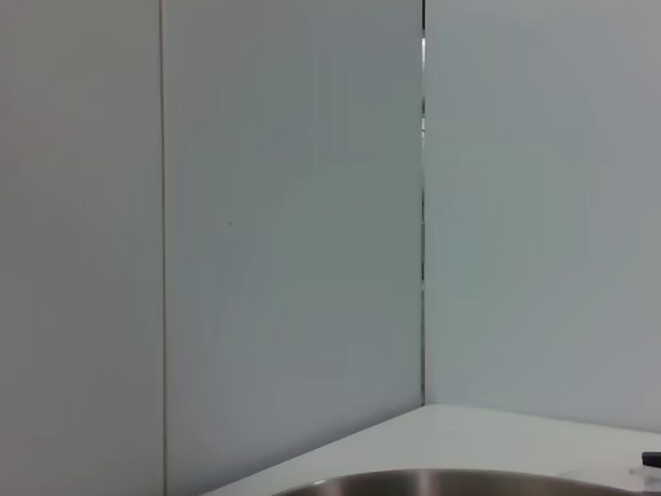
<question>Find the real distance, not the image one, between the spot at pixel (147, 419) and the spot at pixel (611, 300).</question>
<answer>47.8 centimeters</answer>
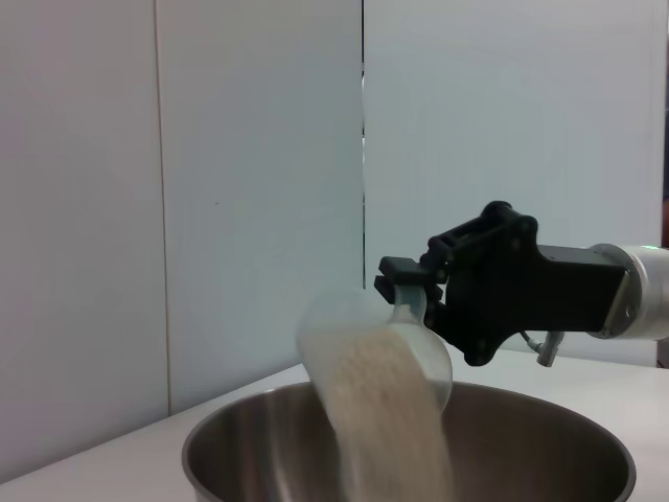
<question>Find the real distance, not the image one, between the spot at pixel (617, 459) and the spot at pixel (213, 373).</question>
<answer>47.6 centimeters</answer>
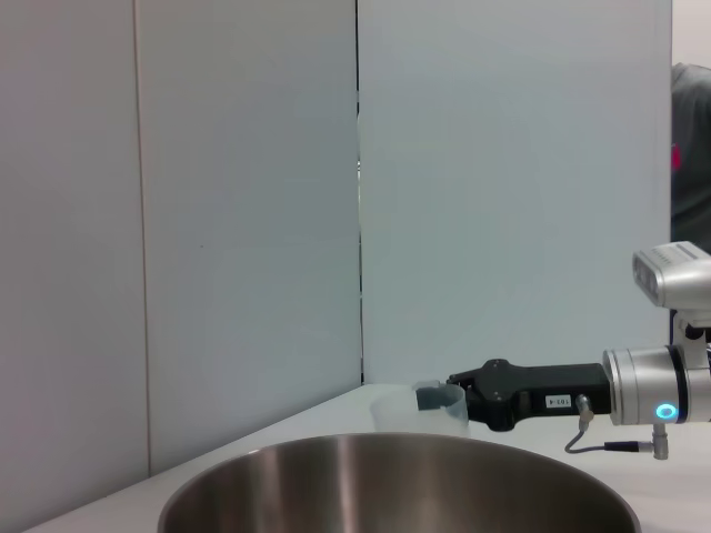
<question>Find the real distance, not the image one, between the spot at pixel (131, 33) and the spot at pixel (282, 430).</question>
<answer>43.5 centimeters</answer>
